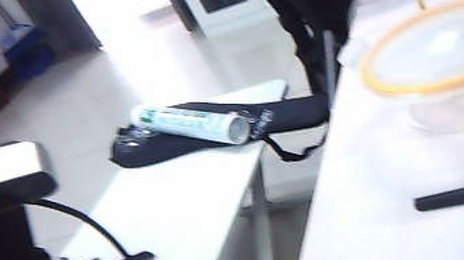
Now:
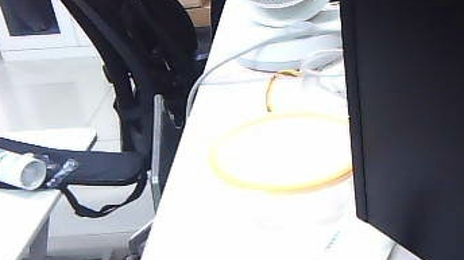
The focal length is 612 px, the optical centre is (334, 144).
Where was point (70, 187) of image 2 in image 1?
[272, 136]
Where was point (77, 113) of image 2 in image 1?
[275, 71]
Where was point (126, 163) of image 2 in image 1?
[315, 105]
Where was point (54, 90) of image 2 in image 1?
[252, 54]
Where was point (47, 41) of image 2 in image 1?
[238, 10]
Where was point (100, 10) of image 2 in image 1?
out of view
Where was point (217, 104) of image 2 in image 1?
[375, 21]
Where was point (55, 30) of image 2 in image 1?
out of view
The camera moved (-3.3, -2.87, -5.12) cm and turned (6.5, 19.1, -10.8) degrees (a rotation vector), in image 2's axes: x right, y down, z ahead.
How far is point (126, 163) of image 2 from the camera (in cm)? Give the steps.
In image 1: (315, 105)
Lens distortion: small
Corrected for the turn = (315, 105) rotated by (-6.5, -19.1, 10.8) degrees = (103, 151)
Shift in x = 103 - 126 = -23 px
Pixels from centre = 103 - 334 = -231 px
Depth = (focal length * move right - pixels from centre * move ahead) / shift = (612 * (-3.3) - (-231) * (-5.12)) / (-23) = (-2019.6 - 1182.72) / (-23) = -3202.32 / (-23) = 139.2 cm
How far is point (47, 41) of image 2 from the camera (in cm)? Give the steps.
In image 1: (238, 10)
Lens distortion: small
Corrected for the turn = (238, 10) rotated by (-6.5, -19.1, 10.8) degrees = (38, 34)
Shift in x = 38 - 47 = -9 px, too small to triangulate
Depth by eye ~ 317.5 cm
